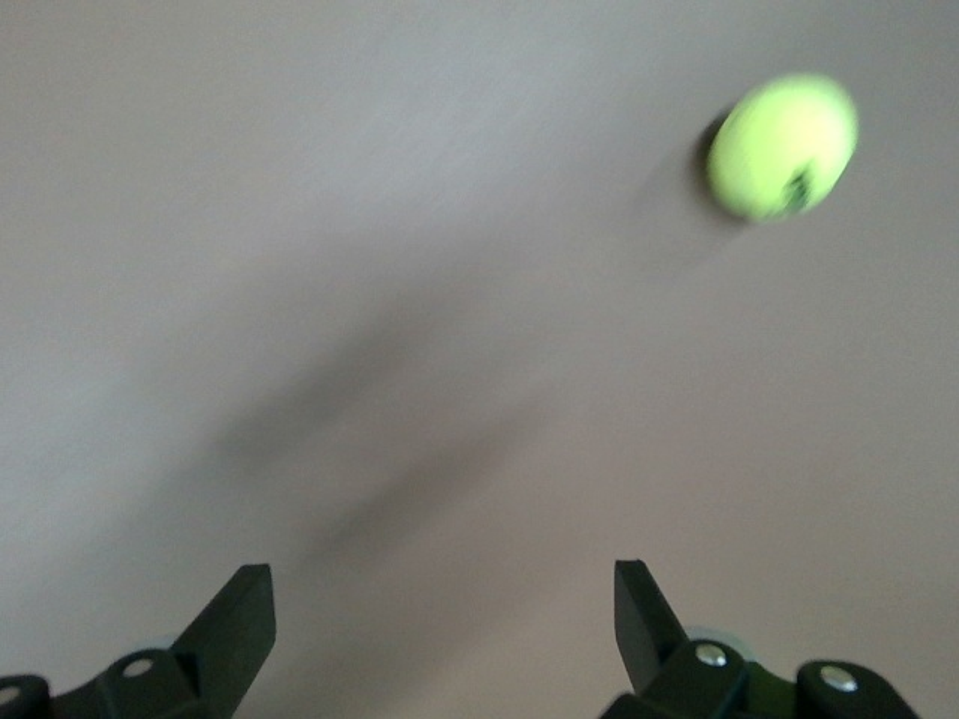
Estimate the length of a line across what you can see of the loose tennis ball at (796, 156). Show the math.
Real span: about 6.6 cm
Edge pixels: (730, 112), (835, 182)
Apparent span = sqrt((835 - 730)^2 + (182 - 112)^2) = 126 px
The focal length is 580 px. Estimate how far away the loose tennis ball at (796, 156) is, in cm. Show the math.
Distance from the camera = focal length * real span / apparent span = 580 * 6.6 / 126 = 30.4 cm
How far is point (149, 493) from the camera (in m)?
0.35
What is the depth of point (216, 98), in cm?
30.0
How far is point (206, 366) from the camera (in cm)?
33.3
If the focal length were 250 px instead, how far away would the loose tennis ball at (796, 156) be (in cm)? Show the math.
Distance from the camera = focal length * real span / apparent span = 250 * 6.6 / 126 = 13.1 cm
